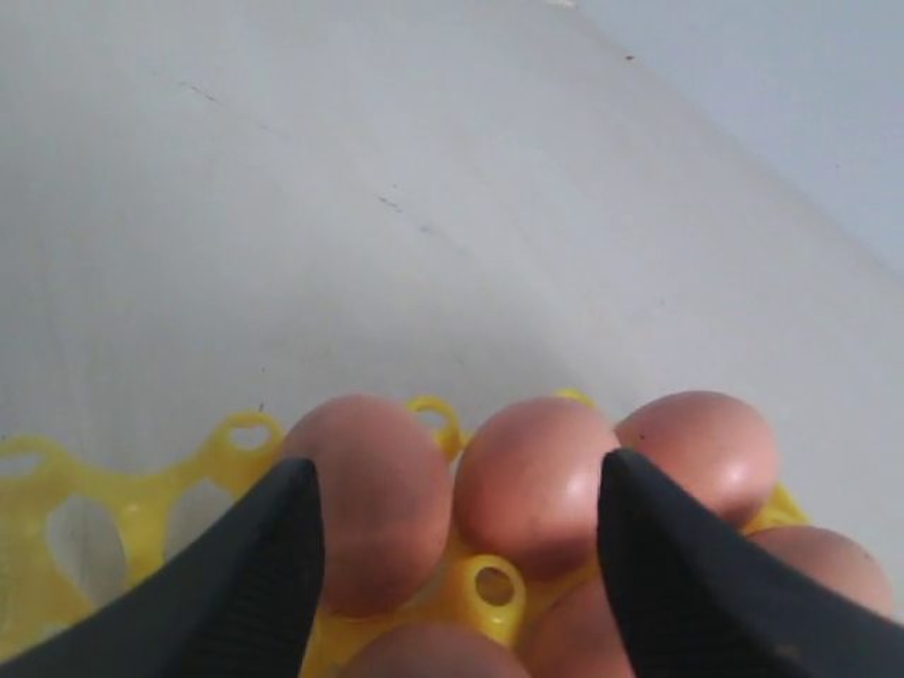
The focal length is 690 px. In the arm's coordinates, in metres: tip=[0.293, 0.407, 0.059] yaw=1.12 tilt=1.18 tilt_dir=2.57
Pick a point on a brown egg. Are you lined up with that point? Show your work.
Brown egg: pixel (377, 459)
Going straight down, the gripper lands at: (395, 608)
Offset right in the image ≈ -0.010 m
Offset up in the image ≈ 0.021 m
Image right, in the arm's axes = (cos(yaw), sin(yaw)) = (cos(1.12), sin(1.12)) = (0.436, 0.900)
Image up, in the arm's axes = (-sin(yaw), cos(yaw)) = (-0.900, 0.436)
Move = offset right * image right + offset up * image up = -0.010 * (0.436, 0.900) + 0.021 * (-0.900, 0.436) = (-0.023, 0.000) m
Goal = tip + move = (0.293, 0.407) + (-0.023, 0.000) = (0.270, 0.407) m
Length of the move = sqrt((-0.023)^2 + 0.000^2) = 0.023 m
Lined up (within 0.02 m)? 0.023 >= 0.02, so no
